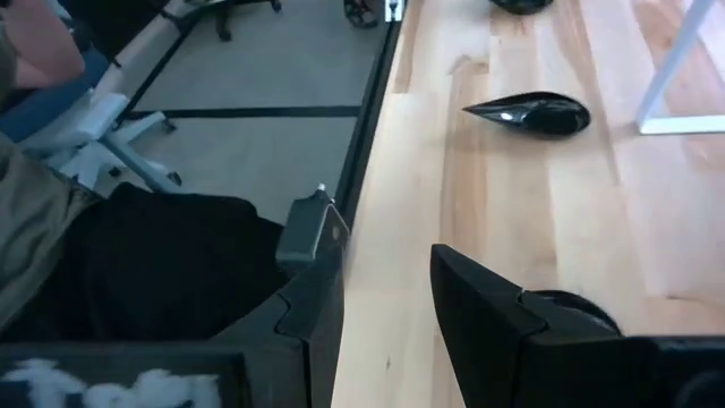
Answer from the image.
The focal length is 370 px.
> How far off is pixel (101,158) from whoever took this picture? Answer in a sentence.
It's about 60 in away.
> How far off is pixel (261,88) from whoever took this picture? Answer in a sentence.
It's about 70 in away.
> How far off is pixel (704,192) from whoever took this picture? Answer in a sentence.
It's about 9 in away.
